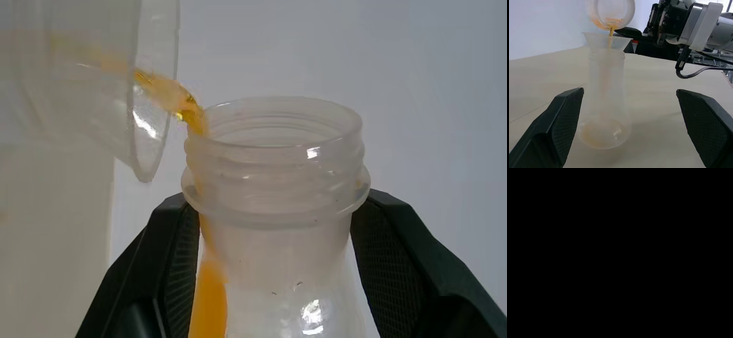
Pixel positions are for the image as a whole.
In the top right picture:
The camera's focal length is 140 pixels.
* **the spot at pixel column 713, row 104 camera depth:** 70 millimetres.
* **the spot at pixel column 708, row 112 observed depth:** 67 millimetres.
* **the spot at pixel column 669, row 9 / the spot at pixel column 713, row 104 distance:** 153 millimetres.
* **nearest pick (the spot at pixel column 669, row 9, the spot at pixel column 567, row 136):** The spot at pixel column 567, row 136.
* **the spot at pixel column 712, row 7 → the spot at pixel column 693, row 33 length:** 31 millimetres.
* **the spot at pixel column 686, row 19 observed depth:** 176 millimetres.
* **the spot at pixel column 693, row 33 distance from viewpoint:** 172 millimetres.
